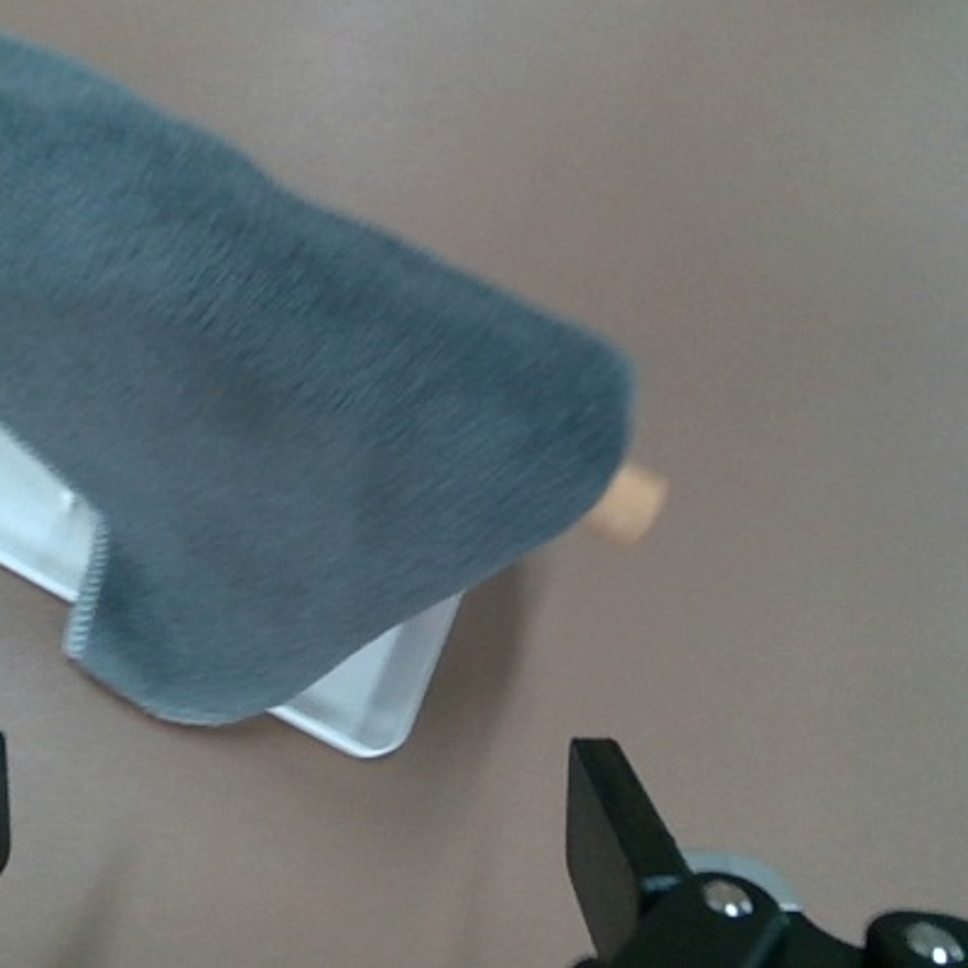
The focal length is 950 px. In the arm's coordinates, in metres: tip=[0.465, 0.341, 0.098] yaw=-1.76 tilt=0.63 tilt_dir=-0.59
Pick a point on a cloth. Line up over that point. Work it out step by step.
Cloth: at (312, 425)
Going straight down, the gripper lands at: (209, 808)
Gap right in the picture ≈ 0.003 m
Gap up in the picture ≈ 0.061 m
Picture right, in the arm's axes = (cos(yaw), sin(yaw)) = (cos(-1.76), sin(-1.76)) = (-0.188, -0.982)
Picture up, in the arm's axes = (-sin(yaw), cos(yaw)) = (0.982, -0.188)
Move = gap right * picture right + gap up * picture up = 0.003 * (-0.188, -0.982) + 0.061 * (0.982, -0.188) = (0.059, -0.014) m
Goal = tip + move = (0.465, 0.341) + (0.059, -0.014) = (0.524, 0.327) m
Distance to move = sqrt(0.059^2 + (-0.014)^2) = 0.061 m
Lined up before the move (within 0.02 m)? 0.061 >= 0.02, so no
